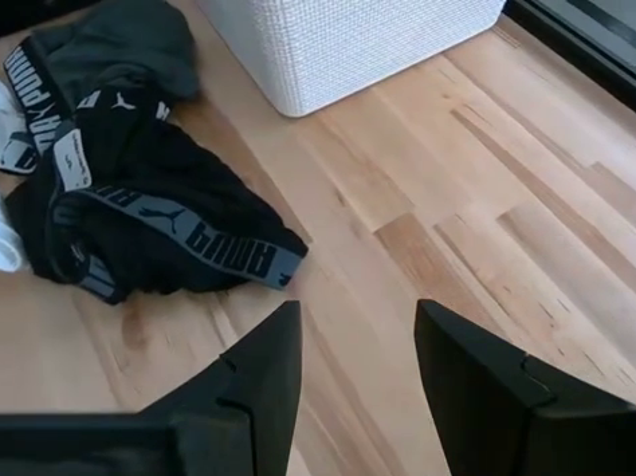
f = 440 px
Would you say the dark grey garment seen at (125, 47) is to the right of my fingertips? no
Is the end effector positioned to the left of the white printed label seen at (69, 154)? no
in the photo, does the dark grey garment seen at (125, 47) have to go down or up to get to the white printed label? down
